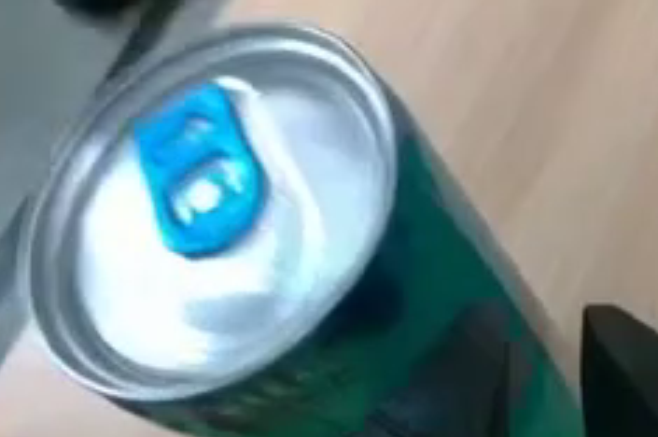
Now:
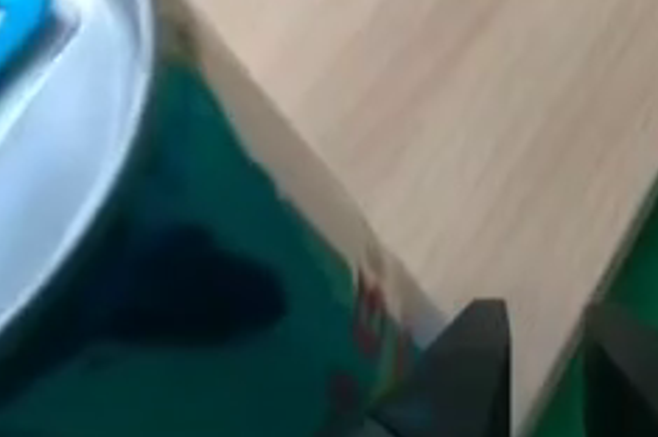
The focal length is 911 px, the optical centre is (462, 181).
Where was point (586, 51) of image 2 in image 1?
[617, 199]
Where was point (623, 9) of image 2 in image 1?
[644, 158]
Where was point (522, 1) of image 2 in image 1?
[555, 160]
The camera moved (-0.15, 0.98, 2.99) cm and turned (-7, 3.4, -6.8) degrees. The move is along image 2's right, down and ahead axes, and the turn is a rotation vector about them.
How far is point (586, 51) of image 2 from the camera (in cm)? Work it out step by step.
In image 1: (617, 199)
Lens distortion: small
With the camera's turn undone = (617, 199) rotated by (7, -3.4, 6.8) degrees = (566, 103)
Parallax in y = 103 - 51 = 52 px
Pixels from centre = 103 - 181 = -78 px
Depth = (focal length * move down - pixels from centre * move ahead) / parallax = (911 * 0.98 - (-78) * 2.99) / 52 = (892.78 - (-233.22)) / 52 = 1126 / 52 = 21.7 cm
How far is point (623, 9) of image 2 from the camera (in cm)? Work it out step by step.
In image 1: (644, 158)
Lens distortion: small
With the camera's turn undone = (644, 158) rotated by (7, -3.4, 6.8) degrees = (598, 65)
Parallax in y = 65 - 9 = 56 px
Pixels from centre = 65 - 181 = -116 px
Depth = (focal length * move down - pixels from centre * move ahead) / parallax = (911 * 0.98 - (-116) * 2.99) / 56 = (892.78 - (-346.84)) / 56 = 1239.62 / 56 = 22.1 cm
